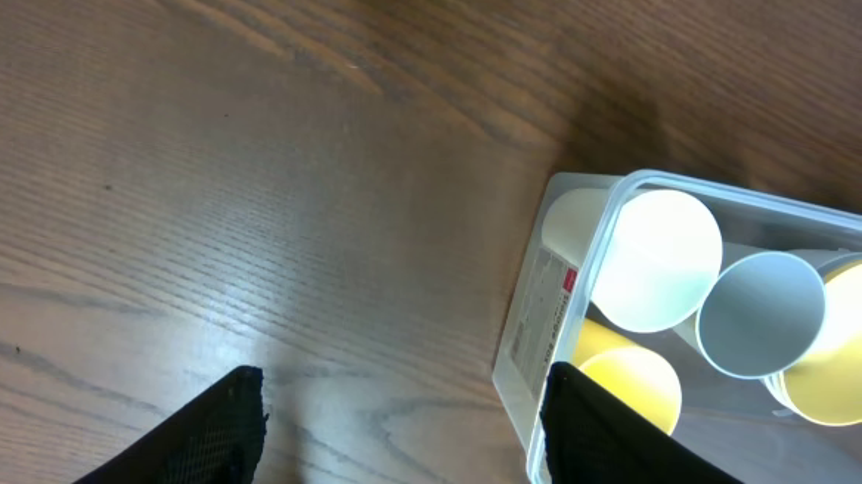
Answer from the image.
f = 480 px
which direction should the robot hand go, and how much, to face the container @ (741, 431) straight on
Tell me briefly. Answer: It needs 292 millimeters to the right and 263 millimeters down.
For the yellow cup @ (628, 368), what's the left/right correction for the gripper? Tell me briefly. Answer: Just about 134 millimeters to the right.
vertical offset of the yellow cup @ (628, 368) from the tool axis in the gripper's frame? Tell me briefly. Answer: Shift 123 millimeters down.
